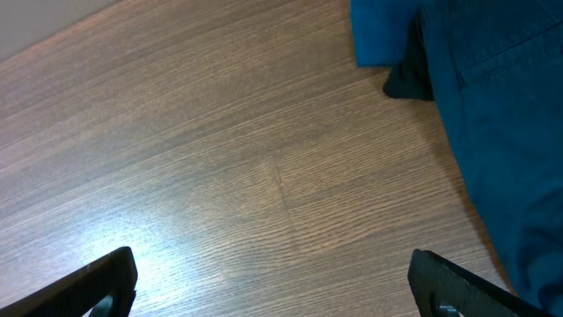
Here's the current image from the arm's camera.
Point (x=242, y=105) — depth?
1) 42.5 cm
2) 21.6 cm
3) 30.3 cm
3) 30.3 cm
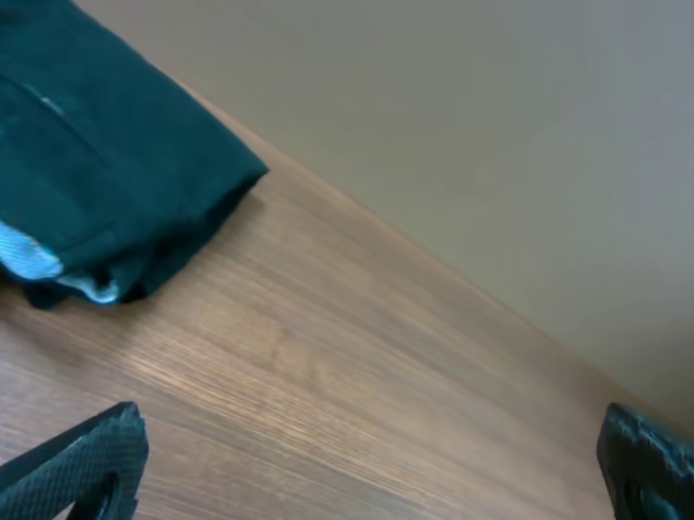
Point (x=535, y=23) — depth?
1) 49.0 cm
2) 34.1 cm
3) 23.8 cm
1) 49.0 cm
